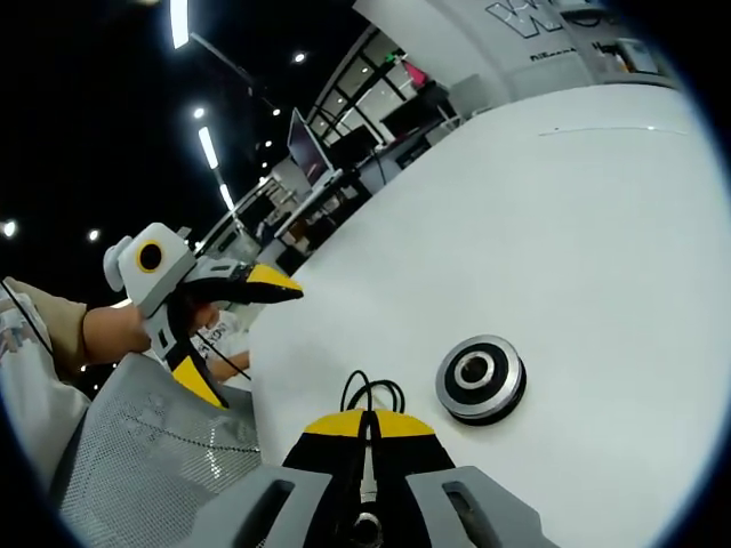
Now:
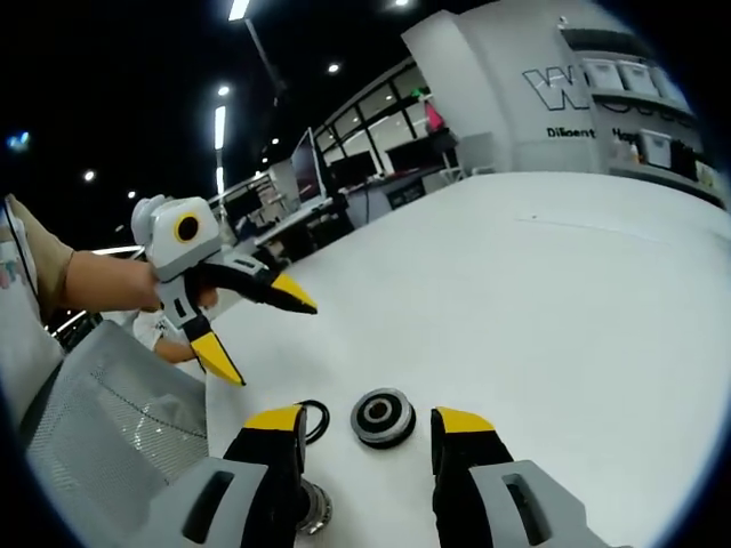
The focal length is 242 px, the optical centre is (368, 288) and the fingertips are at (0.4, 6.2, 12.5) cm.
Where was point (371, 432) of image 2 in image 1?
[469, 403]
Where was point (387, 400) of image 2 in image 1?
[485, 352]
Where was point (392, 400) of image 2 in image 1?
[492, 351]
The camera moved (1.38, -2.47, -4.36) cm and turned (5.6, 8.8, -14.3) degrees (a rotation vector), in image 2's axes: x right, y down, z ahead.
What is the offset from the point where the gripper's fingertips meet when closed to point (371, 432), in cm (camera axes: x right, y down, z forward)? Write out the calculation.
Same point in image 1: (469, 403)
Lens distortion: too large to triangulate
Estimated depth ~ 13.3 cm
Right of the camera ~ 0.2 cm
Down from the camera ~ 9.0 cm
From the fingertips = (right, down, depth) - fingertips = (0.2, 9.0, 13.3) - (0.4, 6.2, 12.5) = (-0.2, 2.8, 0.8) cm
Would closing now pinch that exact spot? no
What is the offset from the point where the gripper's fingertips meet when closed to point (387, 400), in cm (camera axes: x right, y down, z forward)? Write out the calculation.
Same point in image 1: (485, 352)
Lens distortion: too large to triangulate
Estimated depth ~ 14.9 cm
Right of the camera ~ 1.3 cm
Down from the camera ~ 7.4 cm
From the fingertips = (right, down, depth) - fingertips = (1.3, 7.4, 14.9) - (0.4, 6.2, 12.5) = (0.9, 1.2, 2.4) cm
Would closing now pinch that exact spot? no
